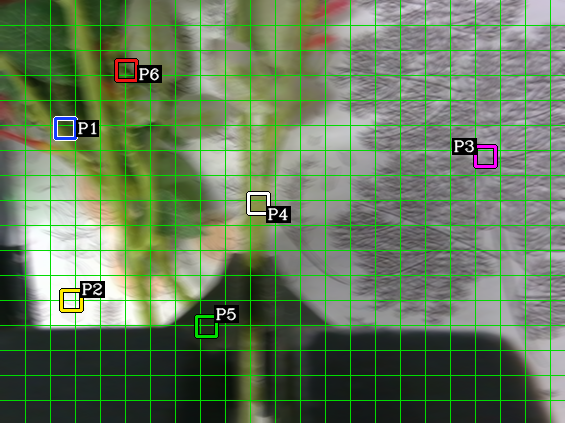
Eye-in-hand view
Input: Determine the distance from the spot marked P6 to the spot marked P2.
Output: 10.8 centimeters.
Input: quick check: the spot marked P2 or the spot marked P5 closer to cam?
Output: The spot marked P5.
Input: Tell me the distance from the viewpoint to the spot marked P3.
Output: 14.2 centimeters.
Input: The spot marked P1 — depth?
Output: 14.5 centimeters.
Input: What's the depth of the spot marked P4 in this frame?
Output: 13.1 centimeters.
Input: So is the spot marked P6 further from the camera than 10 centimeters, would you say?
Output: Yes.
